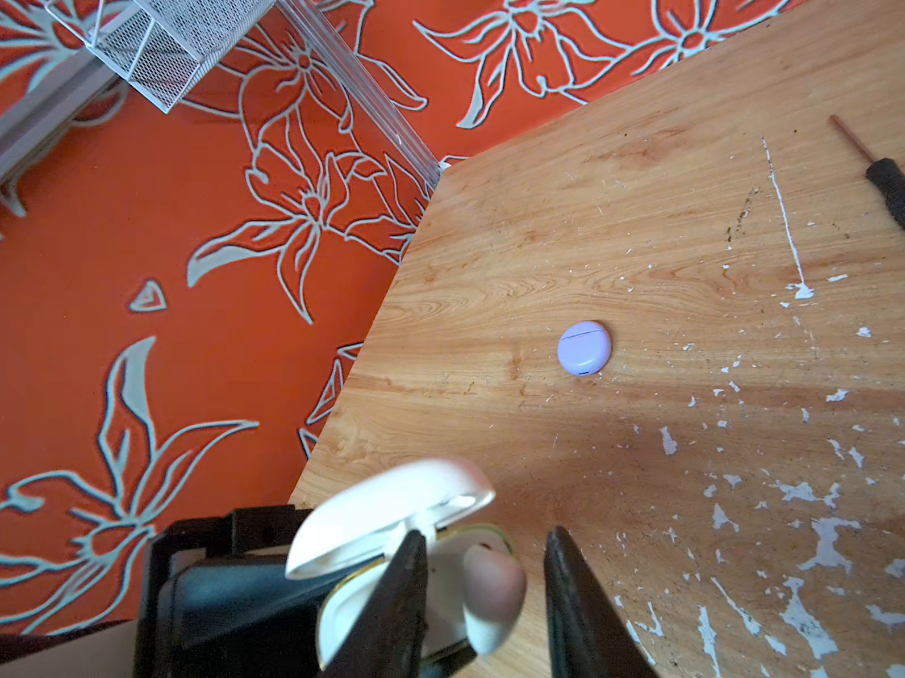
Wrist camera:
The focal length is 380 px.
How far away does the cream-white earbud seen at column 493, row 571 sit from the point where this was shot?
9.3cm
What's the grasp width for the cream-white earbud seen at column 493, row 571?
1.5cm
